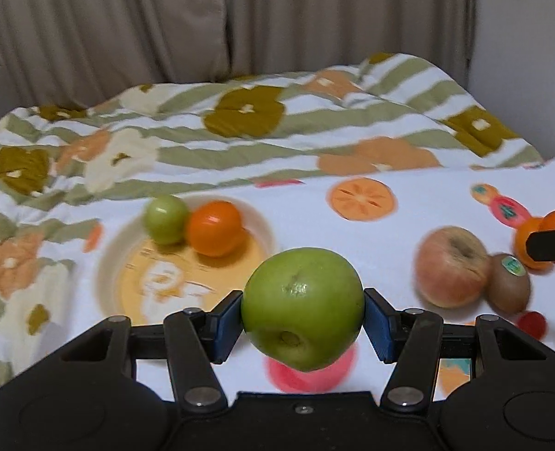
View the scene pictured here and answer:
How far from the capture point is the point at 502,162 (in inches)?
27.68

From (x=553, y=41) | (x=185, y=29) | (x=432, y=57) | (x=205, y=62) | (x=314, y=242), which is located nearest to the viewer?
(x=314, y=242)

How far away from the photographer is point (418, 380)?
0.066 metres

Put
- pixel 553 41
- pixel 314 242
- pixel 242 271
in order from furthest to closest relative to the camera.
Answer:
pixel 553 41, pixel 314 242, pixel 242 271

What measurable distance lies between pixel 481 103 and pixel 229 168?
44.70 inches

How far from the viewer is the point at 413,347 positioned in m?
0.082

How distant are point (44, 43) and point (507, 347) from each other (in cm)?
174.1

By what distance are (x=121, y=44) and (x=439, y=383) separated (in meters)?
1.483

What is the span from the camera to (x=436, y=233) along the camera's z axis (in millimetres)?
278

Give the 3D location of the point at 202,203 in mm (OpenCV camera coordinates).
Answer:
(-88, -25, 398)

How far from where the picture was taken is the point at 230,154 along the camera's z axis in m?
0.879

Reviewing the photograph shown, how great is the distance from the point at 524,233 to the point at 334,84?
969 millimetres

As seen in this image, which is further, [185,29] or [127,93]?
[127,93]

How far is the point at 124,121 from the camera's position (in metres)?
1.064

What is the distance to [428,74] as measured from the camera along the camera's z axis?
100.2 centimetres

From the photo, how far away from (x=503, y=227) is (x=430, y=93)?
0.805m

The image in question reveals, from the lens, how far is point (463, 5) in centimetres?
105.4

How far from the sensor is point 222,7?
39.70 inches

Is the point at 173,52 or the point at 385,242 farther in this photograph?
the point at 173,52

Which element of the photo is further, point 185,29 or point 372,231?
point 185,29

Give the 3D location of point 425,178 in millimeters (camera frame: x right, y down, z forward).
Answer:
(200, -63, 433)

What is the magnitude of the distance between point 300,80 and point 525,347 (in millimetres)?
1298

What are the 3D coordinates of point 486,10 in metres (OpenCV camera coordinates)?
(0.824, -0.873, 0.994)
